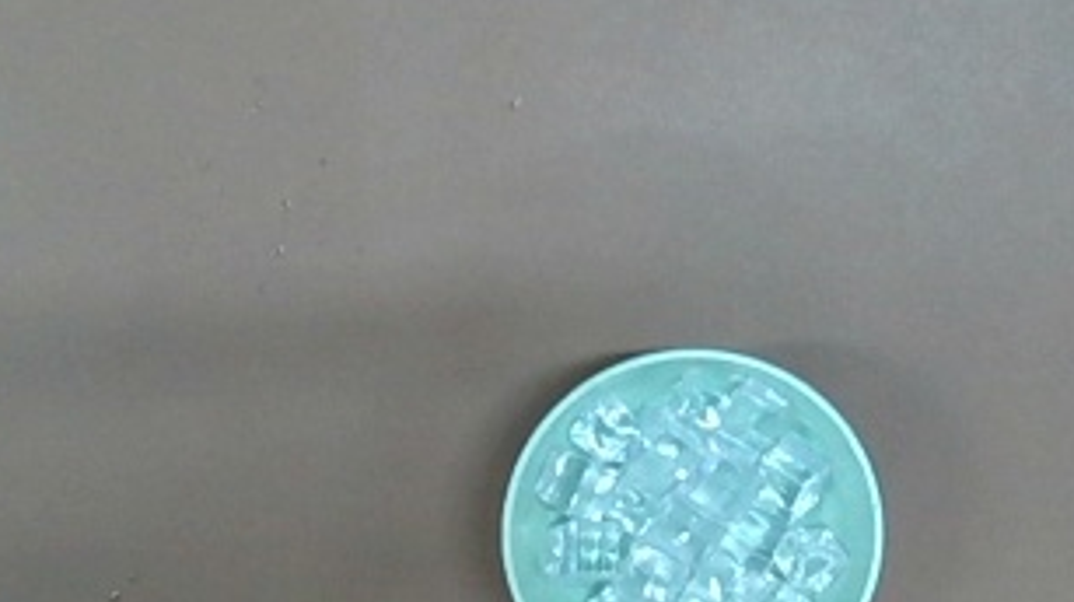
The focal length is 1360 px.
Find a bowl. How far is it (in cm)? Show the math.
Pixel: (865, 554)
Opposite edges: (502, 535), (883, 535)
Span in pixels = 883 - 502 = 381 px
Physical span ≈ 13.7 cm
Distance from the camera = focal length × physical span / span in pixels = 1360 × 13.7 / 381 = 48.9 cm
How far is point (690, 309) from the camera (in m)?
0.52
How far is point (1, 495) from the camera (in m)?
0.53
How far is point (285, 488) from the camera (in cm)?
52.9
